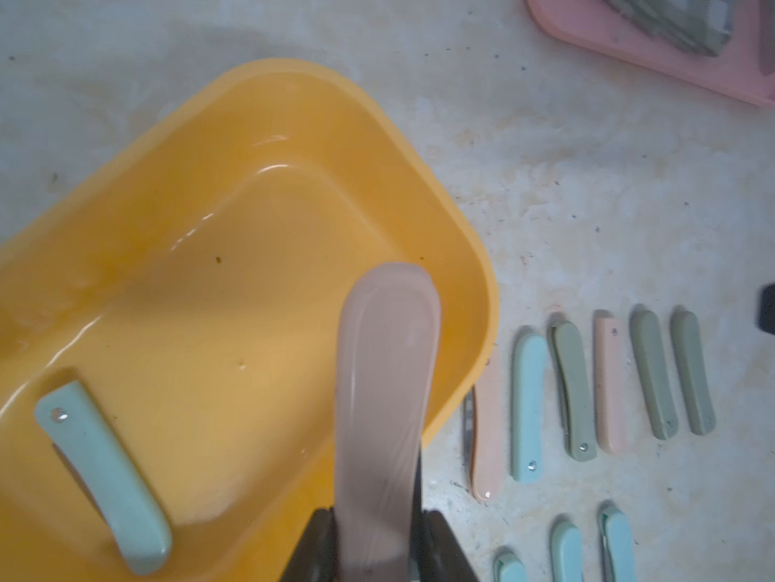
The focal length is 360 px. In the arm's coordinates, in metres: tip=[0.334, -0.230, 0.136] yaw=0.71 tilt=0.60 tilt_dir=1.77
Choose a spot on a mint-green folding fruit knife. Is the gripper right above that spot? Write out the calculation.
Mint-green folding fruit knife: pixel (102, 470)
Spot straight below the gripper: (363, 513)
Offset right in the picture ~ -0.093 m
Offset up in the picture ~ -0.016 m (as if seen from straight overhead; perspective puts the point's pixel above the landing spot)
Picture right, in the arm's axes = (cos(yaw), sin(yaw)) = (cos(0.71), sin(0.71)) = (0.758, 0.652)
Picture up, in the arm's axes = (-sin(yaw), cos(yaw)) = (-0.652, 0.758)
Move = offset right * picture right + offset up * picture up = -0.093 * (0.758, 0.652) + (-0.016) * (-0.652, 0.758) = (-0.060, -0.073) m
Target = tip + move = (0.334, -0.230) + (-0.060, -0.073) = (0.274, -0.303) m
Length of the move = sqrt((-0.060)**2 + (-0.073)**2) = 0.094 m
Lined up (within 0.02 m)? 0.094 >= 0.02, so no
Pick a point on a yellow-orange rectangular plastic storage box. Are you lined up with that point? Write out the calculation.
Yellow-orange rectangular plastic storage box: pixel (175, 161)
Spot straight below the gripper: (363, 513)
Offset right in the picture ~ -0.059 m
Offset up in the picture ~ 0.114 m
Picture right, in the arm's axes = (cos(yaw), sin(yaw)) = (cos(0.71), sin(0.71)) = (0.758, 0.652)
Picture up, in the arm's axes = (-sin(yaw), cos(yaw)) = (-0.652, 0.758)
Move = offset right * picture right + offset up * picture up = -0.059 * (0.758, 0.652) + 0.114 * (-0.652, 0.758) = (-0.119, 0.048) m
Target = tip + move = (0.334, -0.230) + (-0.119, 0.048) = (0.215, -0.182) m
Length of the move = sqrt((-0.119)**2 + 0.048**2) = 0.128 m
Lined up (within 0.02 m)? 0.128 >= 0.02, so no
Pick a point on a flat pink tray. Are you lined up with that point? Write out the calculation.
Flat pink tray: pixel (618, 45)
Spot straight below the gripper: (363, 513)
Offset right in the picture ~ 0.249 m
Offset up in the picture ~ 0.254 m
Picture right, in the arm's axes = (cos(yaw), sin(yaw)) = (cos(0.71), sin(0.71)) = (0.758, 0.652)
Picture up, in the arm's axes = (-sin(yaw), cos(yaw)) = (-0.652, 0.758)
Move = offset right * picture right + offset up * picture up = 0.249 * (0.758, 0.652) + 0.254 * (-0.652, 0.758) = (0.023, 0.355) m
Target = tip + move = (0.334, -0.230) + (0.023, 0.355) = (0.357, 0.125) m
Length of the move = sqrt(0.023**2 + 0.355**2) = 0.356 m
Lined up (within 0.02 m)? 0.356 >= 0.02, so no
